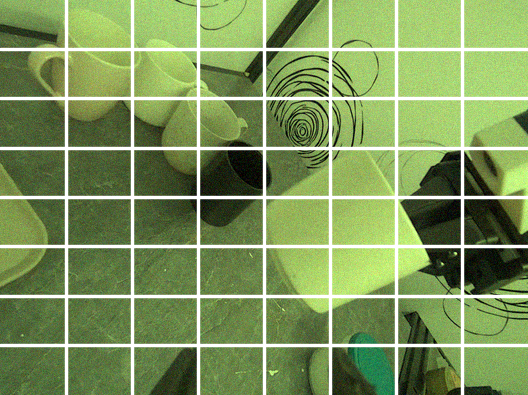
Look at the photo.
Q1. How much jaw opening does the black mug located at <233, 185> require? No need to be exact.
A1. That'd be about 3 inches.

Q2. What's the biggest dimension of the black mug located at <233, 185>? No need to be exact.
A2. My estimate is 5 inches.

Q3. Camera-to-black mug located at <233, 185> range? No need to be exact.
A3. It's 15 inches away.

